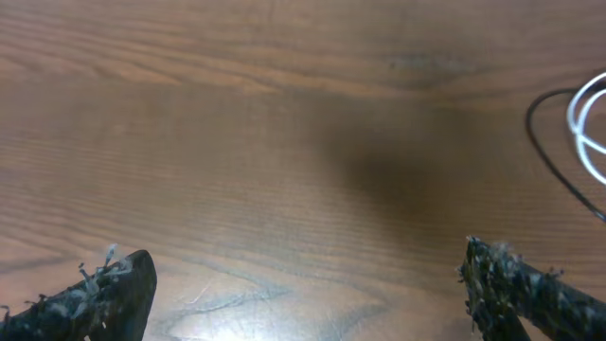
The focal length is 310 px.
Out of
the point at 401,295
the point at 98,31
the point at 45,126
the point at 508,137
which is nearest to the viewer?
the point at 401,295

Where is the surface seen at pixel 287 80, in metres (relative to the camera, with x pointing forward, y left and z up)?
(0.305, 0.013, 0.089)

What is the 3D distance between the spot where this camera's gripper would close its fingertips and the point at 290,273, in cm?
17.1

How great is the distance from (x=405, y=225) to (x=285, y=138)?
13.2 centimetres

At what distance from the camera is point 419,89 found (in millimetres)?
293

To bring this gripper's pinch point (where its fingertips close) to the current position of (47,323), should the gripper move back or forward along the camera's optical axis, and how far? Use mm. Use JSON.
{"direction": "back", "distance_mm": 37}

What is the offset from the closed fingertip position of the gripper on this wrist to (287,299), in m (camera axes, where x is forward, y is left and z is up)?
(0.157, 0.010, -0.072)

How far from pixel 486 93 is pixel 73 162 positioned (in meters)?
0.403

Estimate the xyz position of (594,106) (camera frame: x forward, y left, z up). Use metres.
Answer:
(0.276, -0.266, 0.057)

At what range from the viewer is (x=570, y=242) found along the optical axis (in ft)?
0.815

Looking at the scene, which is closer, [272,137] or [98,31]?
[272,137]

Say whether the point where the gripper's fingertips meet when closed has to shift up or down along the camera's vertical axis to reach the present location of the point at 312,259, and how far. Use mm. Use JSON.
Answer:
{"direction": "down", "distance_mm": 41}

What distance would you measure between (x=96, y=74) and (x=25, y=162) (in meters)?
0.112

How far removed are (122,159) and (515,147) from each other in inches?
14.35

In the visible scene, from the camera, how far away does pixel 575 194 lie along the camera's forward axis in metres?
0.258

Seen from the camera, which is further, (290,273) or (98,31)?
(98,31)

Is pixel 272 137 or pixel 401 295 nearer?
pixel 401 295

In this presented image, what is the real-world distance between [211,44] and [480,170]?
11.38 inches

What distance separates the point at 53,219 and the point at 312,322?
25.6cm

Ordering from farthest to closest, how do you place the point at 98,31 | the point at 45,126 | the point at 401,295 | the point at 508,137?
1. the point at 98,31
2. the point at 45,126
3. the point at 508,137
4. the point at 401,295

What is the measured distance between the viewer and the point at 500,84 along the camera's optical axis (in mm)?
288

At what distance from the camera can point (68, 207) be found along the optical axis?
286mm

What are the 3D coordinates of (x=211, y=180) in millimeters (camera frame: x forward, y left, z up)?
(284, 82, -10)

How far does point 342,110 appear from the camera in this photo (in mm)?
293

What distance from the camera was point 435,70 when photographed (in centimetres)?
29.7

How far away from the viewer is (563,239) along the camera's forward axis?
0.249 meters

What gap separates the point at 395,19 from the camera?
315 millimetres
